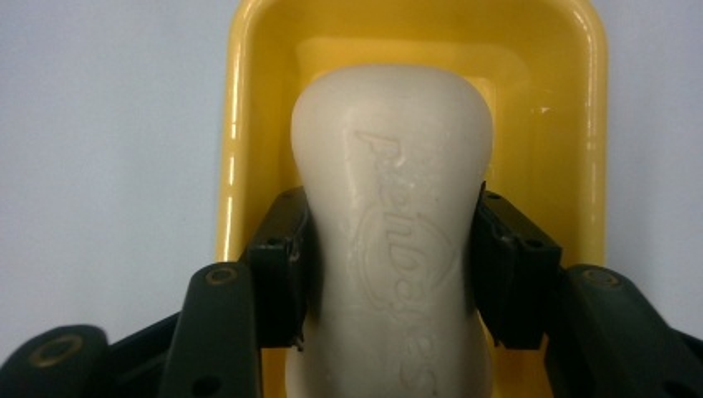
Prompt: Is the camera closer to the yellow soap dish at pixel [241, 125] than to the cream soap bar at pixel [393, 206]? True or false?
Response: false

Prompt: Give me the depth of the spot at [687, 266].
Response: 0.123m

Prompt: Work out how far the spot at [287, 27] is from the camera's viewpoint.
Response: 0.100m

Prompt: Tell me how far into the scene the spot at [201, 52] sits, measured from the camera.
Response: 0.125m

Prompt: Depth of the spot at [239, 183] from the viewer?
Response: 0.090m

